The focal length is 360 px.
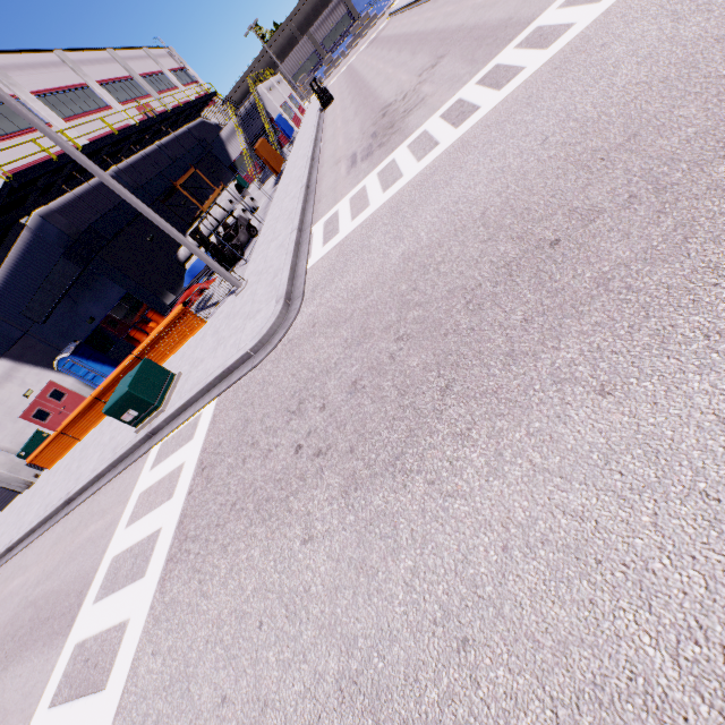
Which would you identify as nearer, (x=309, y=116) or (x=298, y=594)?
(x=298, y=594)

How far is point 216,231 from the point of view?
15.8 meters

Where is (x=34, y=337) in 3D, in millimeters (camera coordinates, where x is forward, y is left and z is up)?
(22250, 20129, 1564)

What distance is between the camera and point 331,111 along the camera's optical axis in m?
28.0

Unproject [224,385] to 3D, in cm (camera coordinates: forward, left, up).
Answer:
(853, 324, -55)

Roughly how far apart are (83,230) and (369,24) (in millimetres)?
68074

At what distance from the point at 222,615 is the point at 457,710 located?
3.07 metres

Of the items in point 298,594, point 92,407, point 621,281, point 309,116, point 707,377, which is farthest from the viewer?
point 309,116

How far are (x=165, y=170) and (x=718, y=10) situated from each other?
30461mm

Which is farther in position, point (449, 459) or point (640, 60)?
point (640, 60)

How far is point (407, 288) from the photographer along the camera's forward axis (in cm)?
570

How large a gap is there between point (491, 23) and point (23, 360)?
2798 cm

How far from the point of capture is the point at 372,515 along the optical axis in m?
3.65

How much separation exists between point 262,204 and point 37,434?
58.4ft

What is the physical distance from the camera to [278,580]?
400 cm

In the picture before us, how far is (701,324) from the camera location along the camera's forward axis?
8.72 ft

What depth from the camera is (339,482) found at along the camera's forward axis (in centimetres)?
425

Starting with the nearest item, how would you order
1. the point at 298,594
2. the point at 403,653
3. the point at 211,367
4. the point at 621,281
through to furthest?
the point at 403,653 → the point at 621,281 → the point at 298,594 → the point at 211,367

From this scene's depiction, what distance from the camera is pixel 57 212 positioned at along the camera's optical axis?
18.8 m

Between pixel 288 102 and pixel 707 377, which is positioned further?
pixel 288 102

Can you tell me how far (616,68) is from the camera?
5289 millimetres

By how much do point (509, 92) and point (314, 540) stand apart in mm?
8941

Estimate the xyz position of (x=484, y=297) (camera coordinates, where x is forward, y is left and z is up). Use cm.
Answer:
(439, -147, 79)
